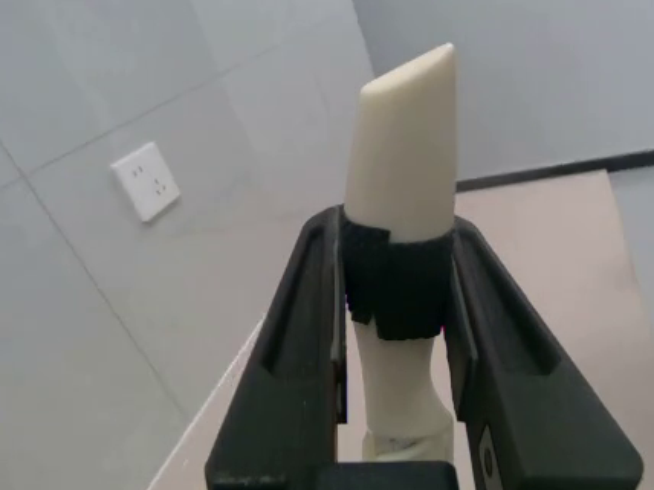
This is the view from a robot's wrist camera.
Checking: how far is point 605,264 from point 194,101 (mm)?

673

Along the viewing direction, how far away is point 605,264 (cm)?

70.8

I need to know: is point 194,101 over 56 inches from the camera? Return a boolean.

false

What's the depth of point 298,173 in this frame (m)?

1.067

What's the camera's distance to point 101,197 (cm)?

62.0

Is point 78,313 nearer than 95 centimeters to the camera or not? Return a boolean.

true

